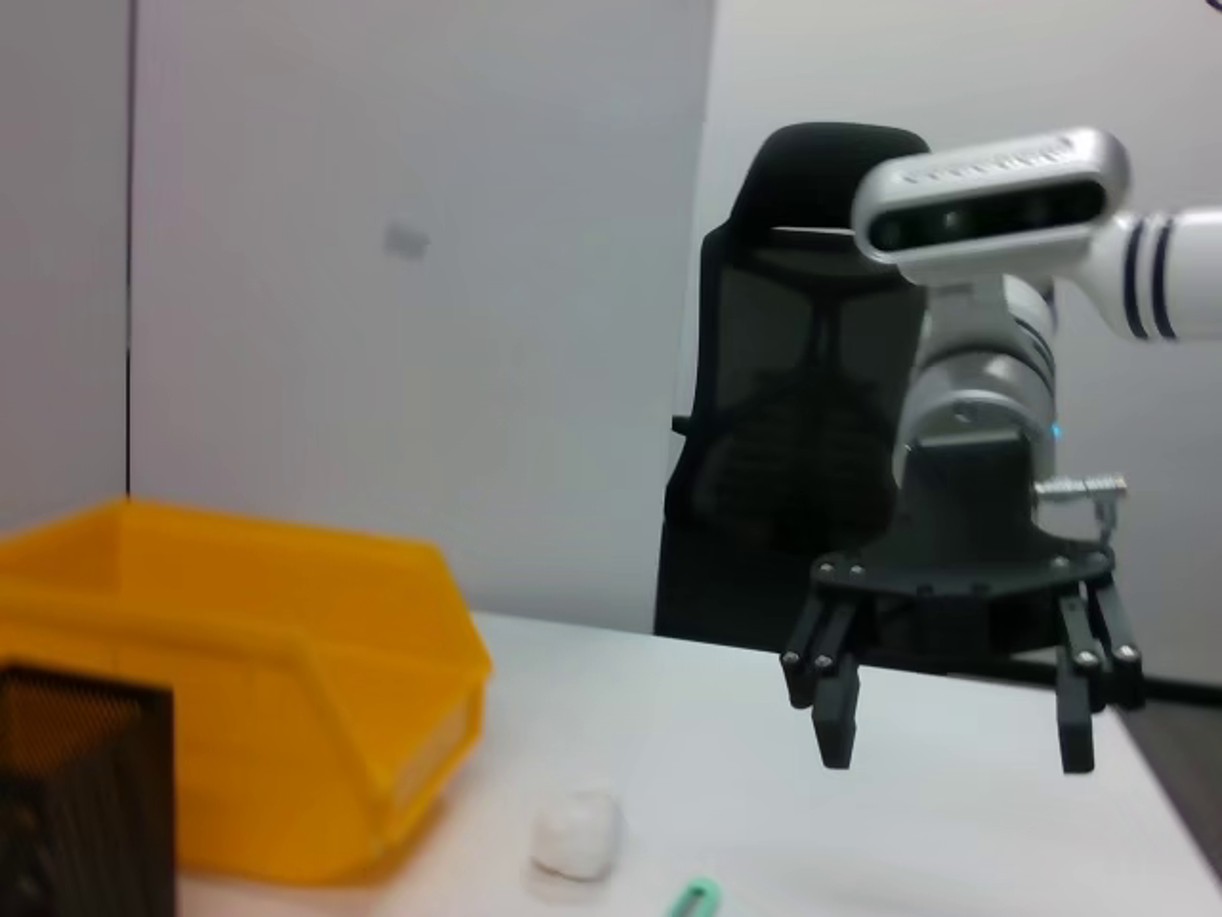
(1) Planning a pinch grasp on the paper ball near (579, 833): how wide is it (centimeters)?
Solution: 3.7 centimeters
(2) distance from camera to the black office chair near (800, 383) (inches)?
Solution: 85.0 inches
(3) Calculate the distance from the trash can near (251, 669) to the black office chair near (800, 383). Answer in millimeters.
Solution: 1784 millimeters
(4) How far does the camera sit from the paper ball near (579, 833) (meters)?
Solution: 0.508 meters
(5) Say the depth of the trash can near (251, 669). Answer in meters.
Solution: 0.468 meters
